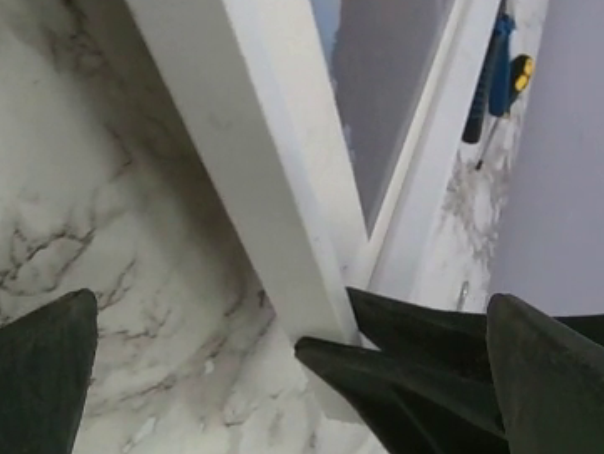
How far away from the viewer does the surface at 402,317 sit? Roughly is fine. roughly 0.25 m
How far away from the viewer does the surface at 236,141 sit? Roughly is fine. roughly 0.18 m
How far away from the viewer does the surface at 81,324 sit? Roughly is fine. roughly 0.14 m
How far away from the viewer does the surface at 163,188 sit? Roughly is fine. roughly 0.24 m
